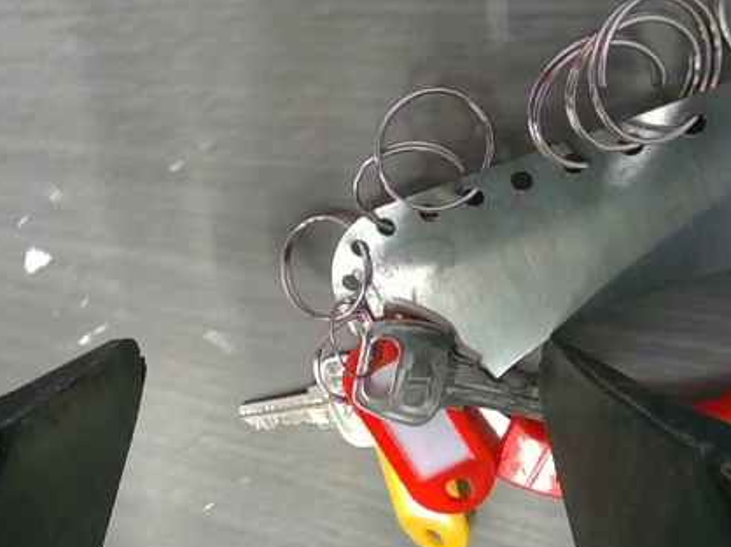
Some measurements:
Of point 90,93 and point 371,137, which sits deeper in the scene?
Point 90,93.
Of point 310,110 and point 149,177, which sits deeper in the scene?
Point 149,177.
Of point 63,20 and point 558,369, which sits deeper in the scene?
Point 63,20.
Please compute the straight-line distance between point 558,369 and point 310,110. Answer in m.
0.074 m.
Tell me the distance between the camera and point 488,357. Answer in m.
0.150 m.
